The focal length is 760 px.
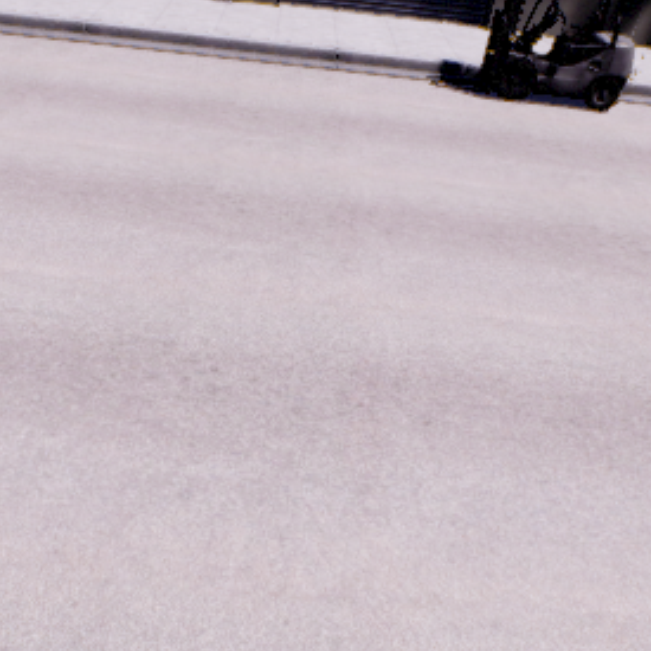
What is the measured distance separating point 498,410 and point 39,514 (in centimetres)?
385

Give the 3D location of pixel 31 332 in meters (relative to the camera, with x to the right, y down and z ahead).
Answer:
(-2.62, 0.08, 6.65)

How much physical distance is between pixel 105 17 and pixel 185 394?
1262 cm

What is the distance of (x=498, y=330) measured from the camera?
779 cm

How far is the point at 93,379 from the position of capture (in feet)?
20.2

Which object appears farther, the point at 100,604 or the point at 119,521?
the point at 119,521

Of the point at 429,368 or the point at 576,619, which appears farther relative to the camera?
the point at 429,368

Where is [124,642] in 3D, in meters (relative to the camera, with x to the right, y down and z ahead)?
(-1.16, 1.82, 4.05)

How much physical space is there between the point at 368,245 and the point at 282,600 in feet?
17.6

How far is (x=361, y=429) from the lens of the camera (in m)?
6.08

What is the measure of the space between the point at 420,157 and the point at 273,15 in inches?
324

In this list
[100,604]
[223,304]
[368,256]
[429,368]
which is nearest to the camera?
[100,604]

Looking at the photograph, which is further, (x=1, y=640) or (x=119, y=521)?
(x=119, y=521)

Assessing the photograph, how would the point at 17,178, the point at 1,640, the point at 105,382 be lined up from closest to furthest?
1. the point at 1,640
2. the point at 105,382
3. the point at 17,178

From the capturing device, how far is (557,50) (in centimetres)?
1533

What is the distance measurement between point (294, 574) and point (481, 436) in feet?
7.31

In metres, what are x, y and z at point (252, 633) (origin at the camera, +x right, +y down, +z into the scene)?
(-0.44, 1.82, 4.23)

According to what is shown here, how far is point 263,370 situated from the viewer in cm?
662

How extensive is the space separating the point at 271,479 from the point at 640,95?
14.4 meters

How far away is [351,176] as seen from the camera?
1101 centimetres

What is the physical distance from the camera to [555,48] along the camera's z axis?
1545cm

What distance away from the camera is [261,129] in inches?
485

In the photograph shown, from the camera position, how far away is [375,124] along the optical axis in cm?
1323
